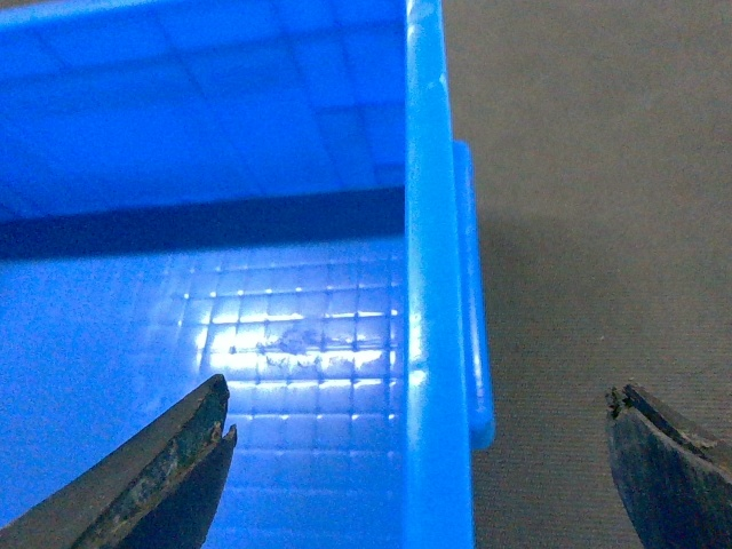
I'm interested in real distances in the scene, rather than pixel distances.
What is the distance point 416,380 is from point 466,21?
1.535 ft

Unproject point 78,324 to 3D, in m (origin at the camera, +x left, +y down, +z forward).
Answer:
(0.223, 0.031, 0.342)

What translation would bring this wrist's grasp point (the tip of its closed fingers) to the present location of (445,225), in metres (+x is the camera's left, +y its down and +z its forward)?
(-0.012, -0.040, 0.034)

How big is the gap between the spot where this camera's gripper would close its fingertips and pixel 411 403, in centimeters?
0.7

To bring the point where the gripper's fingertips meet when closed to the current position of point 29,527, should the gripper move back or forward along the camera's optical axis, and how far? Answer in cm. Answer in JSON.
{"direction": "back", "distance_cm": 4.1}

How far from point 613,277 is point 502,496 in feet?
0.51

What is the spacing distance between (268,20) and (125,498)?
0.23 m

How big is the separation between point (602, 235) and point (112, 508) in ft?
1.05

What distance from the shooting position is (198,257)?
1.146ft

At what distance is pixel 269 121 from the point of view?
28.0 centimetres

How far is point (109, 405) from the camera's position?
1.001 ft

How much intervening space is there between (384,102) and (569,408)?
0.20 meters

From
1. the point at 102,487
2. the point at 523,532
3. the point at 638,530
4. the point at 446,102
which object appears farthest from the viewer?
the point at 523,532

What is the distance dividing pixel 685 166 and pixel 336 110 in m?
0.26

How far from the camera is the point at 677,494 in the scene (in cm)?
7.9

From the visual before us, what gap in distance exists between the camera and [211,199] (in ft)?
1.20

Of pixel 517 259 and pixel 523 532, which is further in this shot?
pixel 517 259

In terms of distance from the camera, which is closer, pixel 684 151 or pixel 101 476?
pixel 101 476

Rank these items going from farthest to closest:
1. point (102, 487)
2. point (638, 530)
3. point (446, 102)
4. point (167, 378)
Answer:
point (167, 378)
point (446, 102)
point (638, 530)
point (102, 487)

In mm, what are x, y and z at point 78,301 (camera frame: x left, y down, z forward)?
(229, 14, 353)

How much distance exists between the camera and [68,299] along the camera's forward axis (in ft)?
1.17

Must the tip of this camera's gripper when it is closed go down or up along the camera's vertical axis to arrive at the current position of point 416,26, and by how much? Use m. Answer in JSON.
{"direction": "up", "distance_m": 0.136}

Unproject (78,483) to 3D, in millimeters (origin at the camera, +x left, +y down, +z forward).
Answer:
(44, 30, 68)

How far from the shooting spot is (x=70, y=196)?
0.37 metres

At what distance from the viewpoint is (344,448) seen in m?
0.26

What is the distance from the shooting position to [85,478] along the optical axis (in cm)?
6.9
